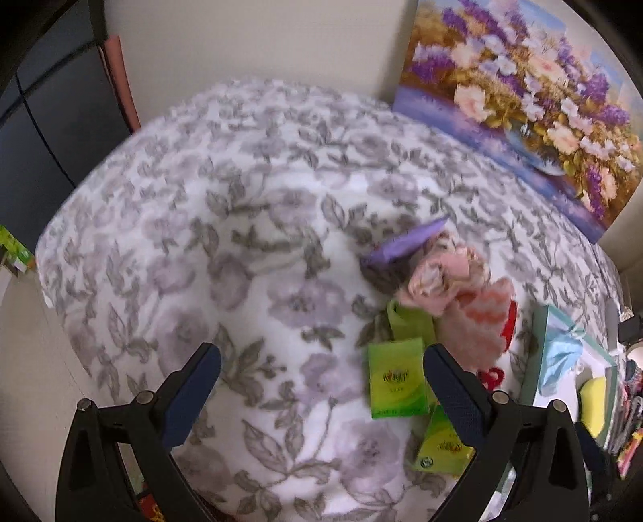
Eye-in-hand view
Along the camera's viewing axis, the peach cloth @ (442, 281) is 17 cm out.
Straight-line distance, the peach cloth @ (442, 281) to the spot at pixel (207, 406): 22 cm.
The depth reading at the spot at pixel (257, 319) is 22 cm.
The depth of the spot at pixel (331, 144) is 34 cm.
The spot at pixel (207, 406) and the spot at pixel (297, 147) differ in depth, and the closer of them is the spot at pixel (207, 406).
